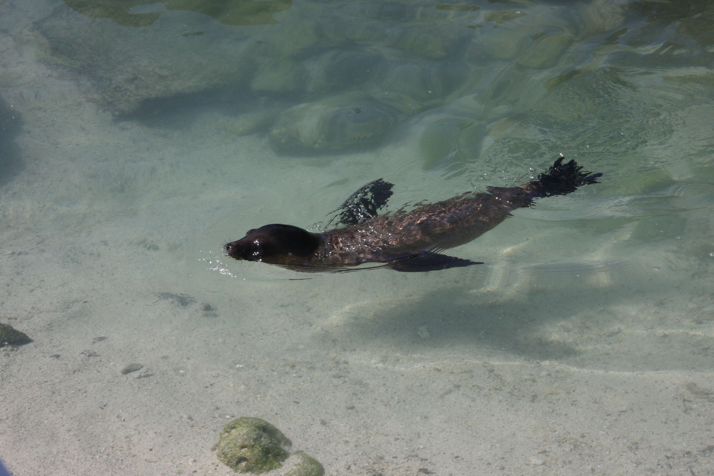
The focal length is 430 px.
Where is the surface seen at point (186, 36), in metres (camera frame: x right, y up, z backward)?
(-4.33, 5.10, -10.95)

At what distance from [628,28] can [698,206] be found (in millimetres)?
4625

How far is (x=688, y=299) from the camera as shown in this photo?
17.4 ft

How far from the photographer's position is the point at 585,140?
7.41 meters

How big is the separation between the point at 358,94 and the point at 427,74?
1571mm

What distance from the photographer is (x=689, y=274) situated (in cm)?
563

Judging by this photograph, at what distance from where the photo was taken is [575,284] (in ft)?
18.5

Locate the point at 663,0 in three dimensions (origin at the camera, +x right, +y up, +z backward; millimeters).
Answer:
(6581, 5109, -9281)

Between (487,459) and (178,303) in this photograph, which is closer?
(487,459)

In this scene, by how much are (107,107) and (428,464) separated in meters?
10.3

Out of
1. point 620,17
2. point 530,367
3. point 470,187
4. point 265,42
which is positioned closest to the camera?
point 530,367

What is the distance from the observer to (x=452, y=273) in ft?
19.7

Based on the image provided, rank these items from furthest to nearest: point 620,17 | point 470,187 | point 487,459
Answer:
point 620,17 → point 470,187 → point 487,459

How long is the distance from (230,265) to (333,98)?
517cm

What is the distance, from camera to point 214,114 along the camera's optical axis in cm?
1002

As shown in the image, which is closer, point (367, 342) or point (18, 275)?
point (367, 342)

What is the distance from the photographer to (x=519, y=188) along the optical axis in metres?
6.26

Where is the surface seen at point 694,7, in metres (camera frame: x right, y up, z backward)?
(7.01, 4.80, -8.98)

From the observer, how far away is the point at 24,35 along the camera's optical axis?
11.4m

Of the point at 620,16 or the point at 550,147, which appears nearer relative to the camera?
the point at 550,147

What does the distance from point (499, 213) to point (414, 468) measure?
11.9ft

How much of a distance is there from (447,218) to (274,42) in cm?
765

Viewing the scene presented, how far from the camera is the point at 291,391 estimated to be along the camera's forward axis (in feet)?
13.9
